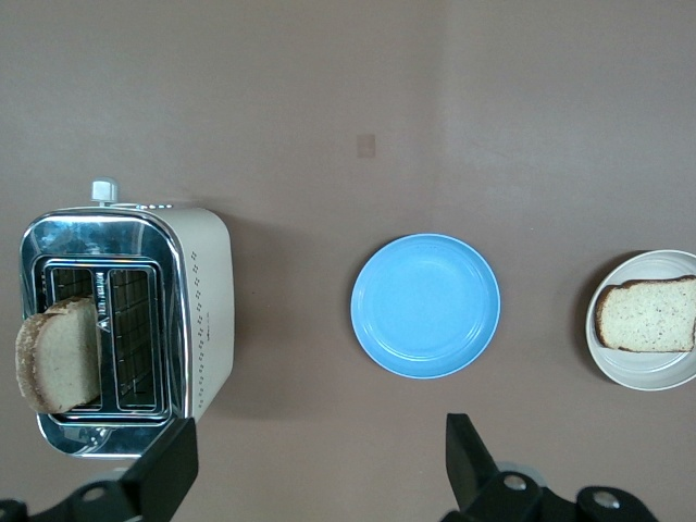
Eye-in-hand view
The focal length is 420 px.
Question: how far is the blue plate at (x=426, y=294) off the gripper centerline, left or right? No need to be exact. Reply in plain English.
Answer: Approximately 11 centimeters right.

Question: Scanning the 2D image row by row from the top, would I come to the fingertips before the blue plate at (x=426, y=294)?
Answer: No.

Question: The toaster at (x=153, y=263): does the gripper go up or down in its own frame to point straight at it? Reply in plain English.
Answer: The gripper should go up.

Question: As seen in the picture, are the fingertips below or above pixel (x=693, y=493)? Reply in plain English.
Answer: In the picture, the fingertips are above pixel (x=693, y=493).

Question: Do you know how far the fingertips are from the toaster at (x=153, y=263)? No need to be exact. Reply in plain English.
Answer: The toaster is 29 centimeters away.

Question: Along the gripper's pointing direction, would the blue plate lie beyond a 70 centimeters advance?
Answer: No.

